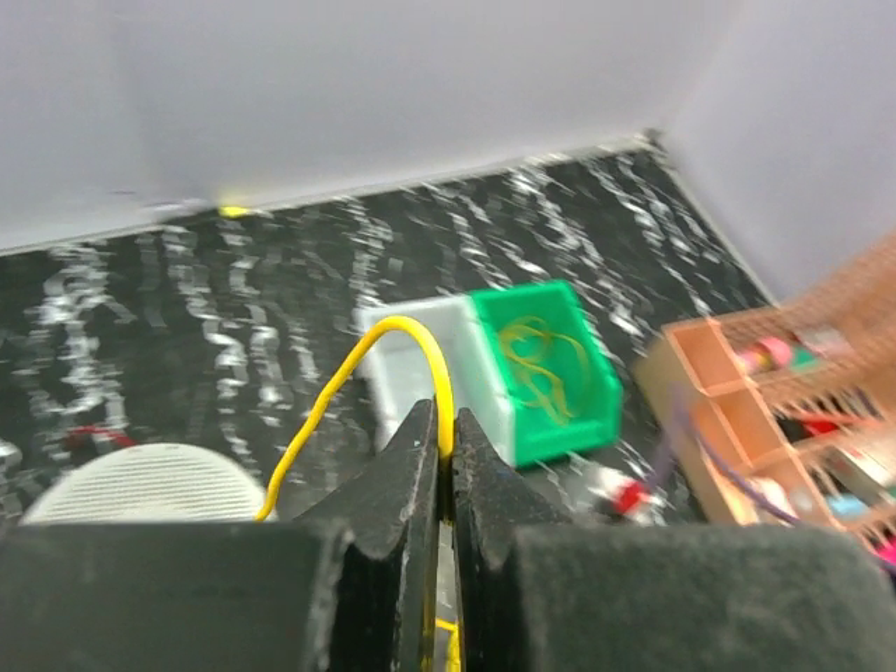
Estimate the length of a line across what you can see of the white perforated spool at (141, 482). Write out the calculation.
Real span ≈ 15.5 cm
Endpoints: (54, 484), (256, 481)
Span in the image = sqrt((256 - 54)^2 + (484 - 481)^2) = 202 px
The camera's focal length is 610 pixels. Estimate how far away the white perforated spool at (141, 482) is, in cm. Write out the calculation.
Distance = focal length * real span / span in the image = 610 * 15.5 / 202 = 46.8 cm
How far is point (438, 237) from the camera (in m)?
0.789
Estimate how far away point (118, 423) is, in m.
0.578
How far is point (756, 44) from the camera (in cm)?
82.9
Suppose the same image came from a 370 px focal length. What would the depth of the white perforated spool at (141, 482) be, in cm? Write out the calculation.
Distance = focal length * real span / span in the image = 370 * 15.5 / 202 = 28.4 cm
